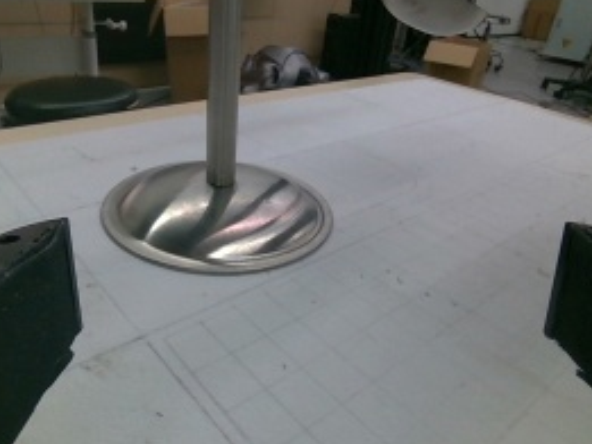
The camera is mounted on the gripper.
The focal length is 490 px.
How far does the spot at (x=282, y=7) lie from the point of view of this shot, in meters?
Approximately 2.914 meters
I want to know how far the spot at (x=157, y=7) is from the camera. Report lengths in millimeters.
Approximately 2146 millimeters
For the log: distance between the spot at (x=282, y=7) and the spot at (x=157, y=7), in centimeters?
Approximately 99.0 centimeters
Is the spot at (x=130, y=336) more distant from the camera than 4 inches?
Yes
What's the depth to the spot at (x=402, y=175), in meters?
Approximately 0.415 meters
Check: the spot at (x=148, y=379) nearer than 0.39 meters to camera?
Yes
